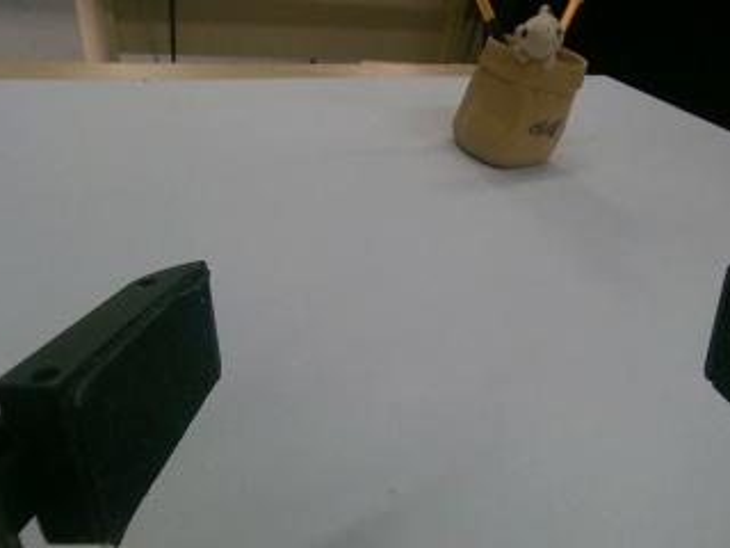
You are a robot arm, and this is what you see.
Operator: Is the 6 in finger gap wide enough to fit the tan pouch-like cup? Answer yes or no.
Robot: Yes
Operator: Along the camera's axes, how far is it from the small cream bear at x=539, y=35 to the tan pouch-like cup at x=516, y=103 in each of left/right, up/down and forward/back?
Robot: 0.3 in to the left / 1.3 in down / 1.2 in forward
